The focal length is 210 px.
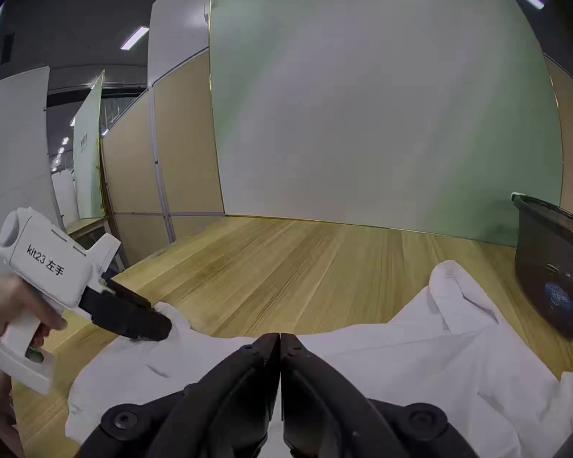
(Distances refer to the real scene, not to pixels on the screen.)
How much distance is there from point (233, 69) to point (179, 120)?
1.016 ft

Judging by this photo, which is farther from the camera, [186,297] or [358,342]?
[186,297]

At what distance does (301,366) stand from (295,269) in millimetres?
295

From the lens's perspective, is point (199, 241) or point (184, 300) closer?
point (184, 300)

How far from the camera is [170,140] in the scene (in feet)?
2.450

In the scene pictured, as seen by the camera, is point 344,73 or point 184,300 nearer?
point 184,300

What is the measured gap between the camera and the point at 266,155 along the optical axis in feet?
1.947

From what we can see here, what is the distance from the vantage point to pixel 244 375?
0.207 ft

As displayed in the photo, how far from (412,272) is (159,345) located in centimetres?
40.6

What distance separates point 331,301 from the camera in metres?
0.276

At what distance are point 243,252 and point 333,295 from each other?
23.4 centimetres

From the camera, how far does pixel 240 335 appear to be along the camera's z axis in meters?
0.225

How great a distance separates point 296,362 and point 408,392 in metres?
0.142

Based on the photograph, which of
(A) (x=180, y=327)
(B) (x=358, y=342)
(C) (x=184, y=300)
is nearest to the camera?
(B) (x=358, y=342)

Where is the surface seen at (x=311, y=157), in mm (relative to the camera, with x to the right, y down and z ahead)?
(68, -196, 543)

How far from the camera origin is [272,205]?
25.36 inches

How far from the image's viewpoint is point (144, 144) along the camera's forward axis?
0.837m

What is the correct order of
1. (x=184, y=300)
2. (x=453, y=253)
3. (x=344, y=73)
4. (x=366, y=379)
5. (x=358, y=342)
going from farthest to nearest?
(x=344, y=73) > (x=453, y=253) > (x=184, y=300) > (x=358, y=342) > (x=366, y=379)

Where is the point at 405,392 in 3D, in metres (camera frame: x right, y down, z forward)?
(0.107, 0.137, 0.120)

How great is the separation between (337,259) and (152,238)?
1.129 meters

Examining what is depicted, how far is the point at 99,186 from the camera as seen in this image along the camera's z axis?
1251 millimetres

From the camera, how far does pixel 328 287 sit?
30.5cm

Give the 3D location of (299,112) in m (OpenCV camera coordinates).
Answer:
(0.038, -0.319, 0.511)
